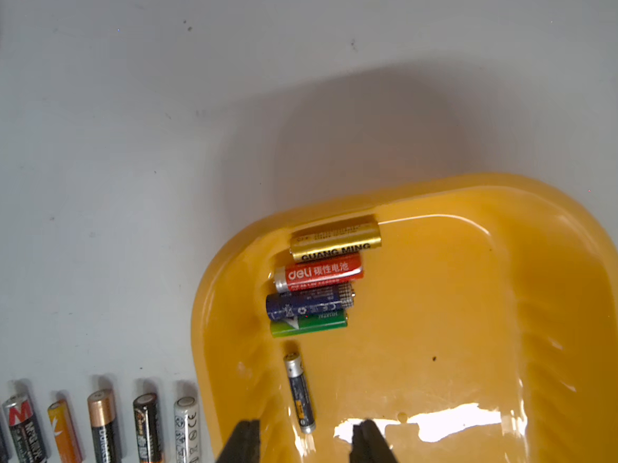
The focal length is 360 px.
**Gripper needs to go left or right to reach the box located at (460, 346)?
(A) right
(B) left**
(A) right

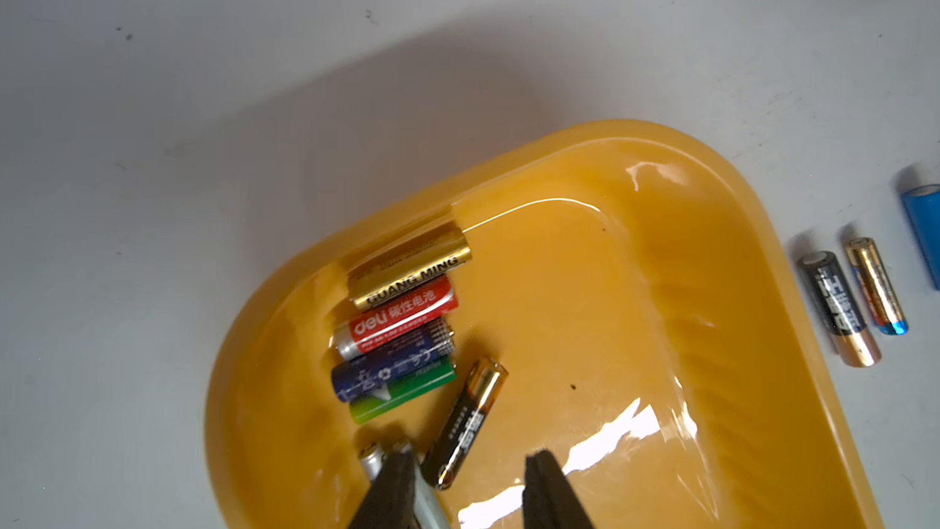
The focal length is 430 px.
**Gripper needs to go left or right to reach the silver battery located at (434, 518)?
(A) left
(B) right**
(A) left

